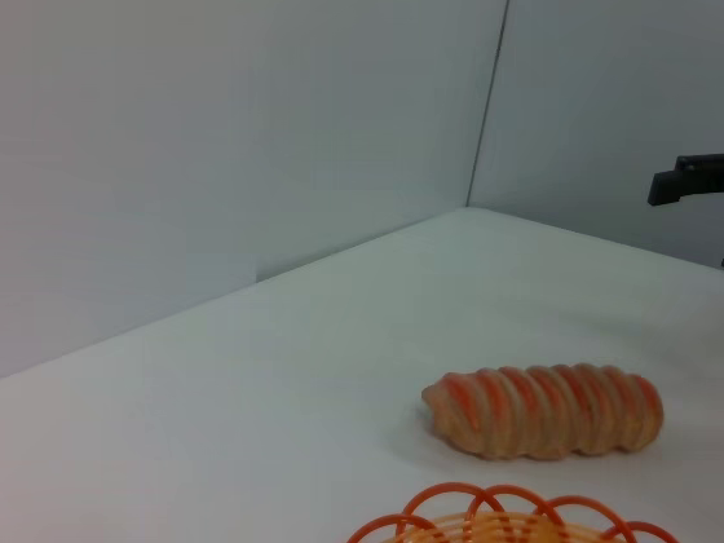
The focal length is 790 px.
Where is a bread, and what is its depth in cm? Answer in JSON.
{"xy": [543, 411], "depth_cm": 43.1}
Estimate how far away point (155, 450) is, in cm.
41.6
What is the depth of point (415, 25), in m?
0.707
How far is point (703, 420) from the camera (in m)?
0.503
